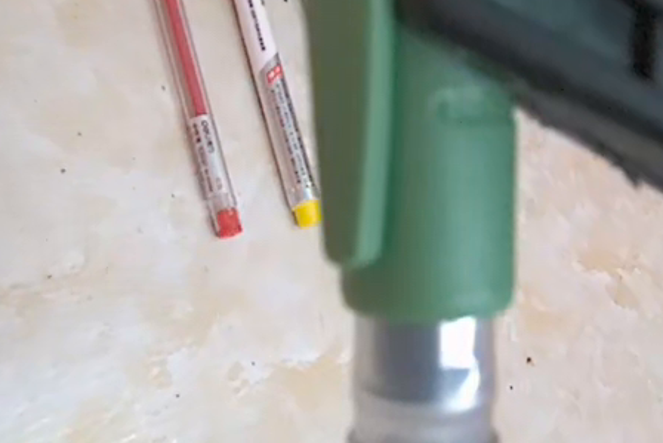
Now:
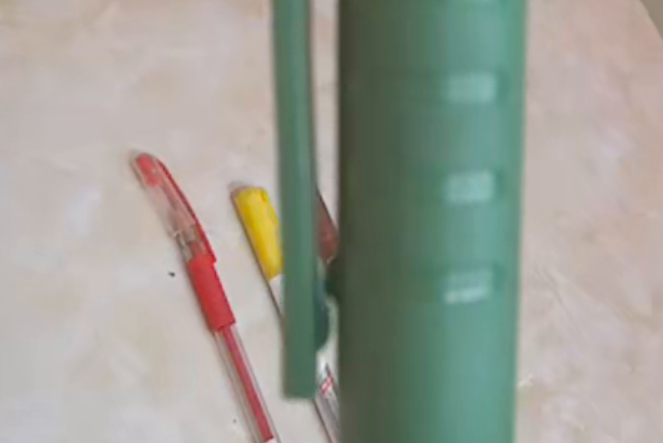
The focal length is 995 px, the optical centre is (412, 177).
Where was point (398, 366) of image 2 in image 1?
moved
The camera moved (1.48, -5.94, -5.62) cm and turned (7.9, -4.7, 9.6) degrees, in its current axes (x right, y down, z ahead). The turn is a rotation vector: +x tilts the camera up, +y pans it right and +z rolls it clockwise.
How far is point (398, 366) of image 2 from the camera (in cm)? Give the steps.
Same point in image 1: it moved, so can't triangulate
Depth: about 6.8 cm
